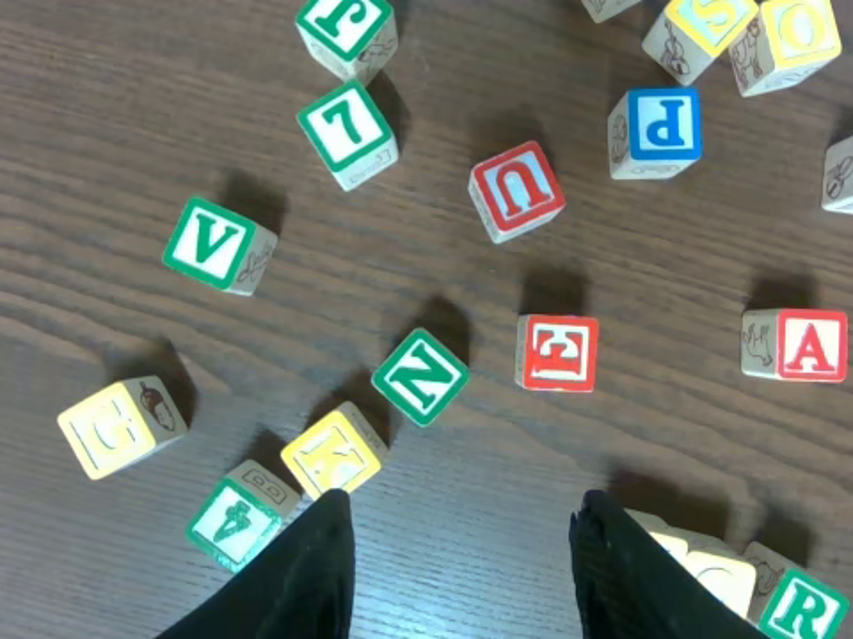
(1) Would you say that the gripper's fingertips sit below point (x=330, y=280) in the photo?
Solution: yes
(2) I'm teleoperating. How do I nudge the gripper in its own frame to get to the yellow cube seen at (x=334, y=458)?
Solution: 0.049 m left / 0.079 m down / 0.111 m forward
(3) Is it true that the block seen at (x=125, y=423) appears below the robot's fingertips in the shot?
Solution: no
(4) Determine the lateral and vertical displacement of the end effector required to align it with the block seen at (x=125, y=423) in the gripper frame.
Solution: 0.132 m left / 0.065 m down
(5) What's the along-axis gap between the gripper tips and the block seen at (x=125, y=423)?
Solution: 0.116 m
